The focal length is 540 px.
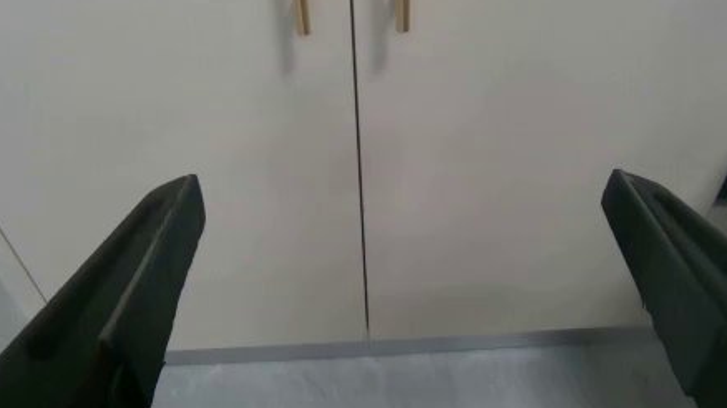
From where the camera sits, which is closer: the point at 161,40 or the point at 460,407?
the point at 161,40

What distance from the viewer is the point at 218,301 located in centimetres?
67.5

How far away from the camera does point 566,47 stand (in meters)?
0.488

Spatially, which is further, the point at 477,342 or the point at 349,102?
the point at 477,342

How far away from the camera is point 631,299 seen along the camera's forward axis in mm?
730

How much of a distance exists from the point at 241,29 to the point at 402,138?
18.3cm

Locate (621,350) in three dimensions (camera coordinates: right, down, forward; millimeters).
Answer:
(412, 236, 859)

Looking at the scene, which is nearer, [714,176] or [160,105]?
[160,105]

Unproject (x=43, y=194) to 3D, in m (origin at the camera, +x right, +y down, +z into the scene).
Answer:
(-0.325, -0.009, 0.547)

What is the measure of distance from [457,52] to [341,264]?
0.948 ft

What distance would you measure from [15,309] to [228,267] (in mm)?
264

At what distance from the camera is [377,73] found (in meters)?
0.492

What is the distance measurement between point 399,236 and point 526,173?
0.520ft

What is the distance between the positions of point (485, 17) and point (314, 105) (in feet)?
0.558

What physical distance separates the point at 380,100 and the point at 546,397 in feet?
1.812

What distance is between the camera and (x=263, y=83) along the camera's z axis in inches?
19.28

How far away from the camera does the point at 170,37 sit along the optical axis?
1.489ft

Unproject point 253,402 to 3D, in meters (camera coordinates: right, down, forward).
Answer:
(-0.168, 0.299, 0.810)

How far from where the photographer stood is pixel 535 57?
49.2 centimetres

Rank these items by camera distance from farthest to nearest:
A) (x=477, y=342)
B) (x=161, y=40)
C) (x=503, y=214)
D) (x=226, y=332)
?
(x=477, y=342) → (x=226, y=332) → (x=503, y=214) → (x=161, y=40)

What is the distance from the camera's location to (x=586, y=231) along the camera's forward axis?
0.642m

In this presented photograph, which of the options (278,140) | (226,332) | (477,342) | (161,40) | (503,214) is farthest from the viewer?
(477,342)

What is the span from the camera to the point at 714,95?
0.531 meters
